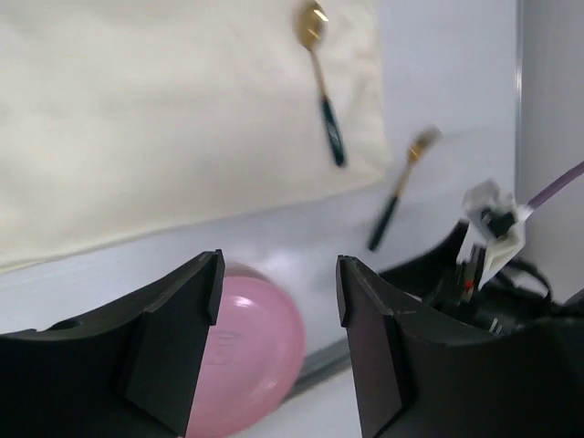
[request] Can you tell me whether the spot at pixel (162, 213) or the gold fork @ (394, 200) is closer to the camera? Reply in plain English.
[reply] The spot at pixel (162, 213) is nearer.
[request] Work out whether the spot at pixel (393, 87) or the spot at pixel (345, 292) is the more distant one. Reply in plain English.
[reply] The spot at pixel (393, 87) is further.
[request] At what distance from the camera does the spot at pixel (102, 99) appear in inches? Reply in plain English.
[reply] 12.6 in.
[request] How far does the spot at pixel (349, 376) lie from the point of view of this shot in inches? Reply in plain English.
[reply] Close to 20.3 in.
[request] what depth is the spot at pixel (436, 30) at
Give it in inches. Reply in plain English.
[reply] Depth: 19.0 in.
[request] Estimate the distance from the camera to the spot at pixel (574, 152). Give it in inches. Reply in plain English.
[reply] It's 23.2 in away.
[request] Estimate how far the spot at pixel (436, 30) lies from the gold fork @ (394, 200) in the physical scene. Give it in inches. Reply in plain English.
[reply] Around 9.3 in, point to point.
